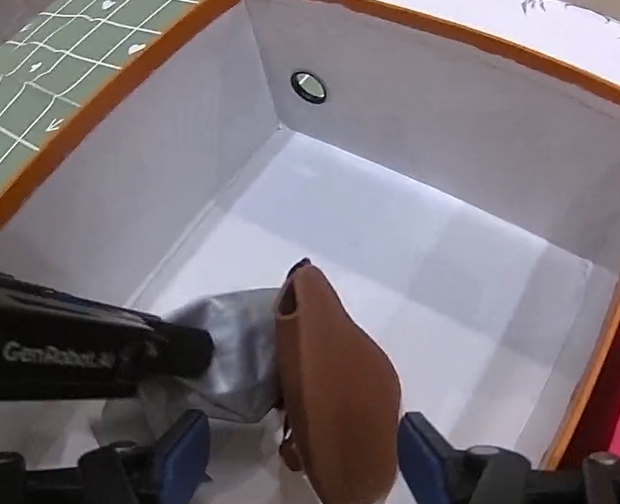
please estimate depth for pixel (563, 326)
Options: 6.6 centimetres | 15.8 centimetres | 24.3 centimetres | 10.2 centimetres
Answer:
24.3 centimetres
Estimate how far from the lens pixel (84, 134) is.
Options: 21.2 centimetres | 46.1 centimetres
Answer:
21.2 centimetres
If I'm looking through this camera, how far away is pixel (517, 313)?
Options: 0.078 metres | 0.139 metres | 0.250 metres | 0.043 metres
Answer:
0.250 metres
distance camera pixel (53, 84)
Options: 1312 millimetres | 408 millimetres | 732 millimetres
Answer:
408 millimetres
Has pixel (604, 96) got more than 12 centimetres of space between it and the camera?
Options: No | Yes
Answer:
Yes
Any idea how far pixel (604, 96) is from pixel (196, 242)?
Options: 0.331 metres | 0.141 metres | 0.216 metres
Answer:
0.216 metres
